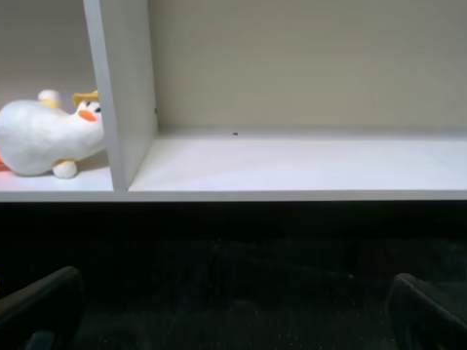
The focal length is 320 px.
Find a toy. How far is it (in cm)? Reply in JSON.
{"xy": [46, 138], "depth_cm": 30.7}
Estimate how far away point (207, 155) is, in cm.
37.4
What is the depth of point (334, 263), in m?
0.360
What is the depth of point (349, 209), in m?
0.461
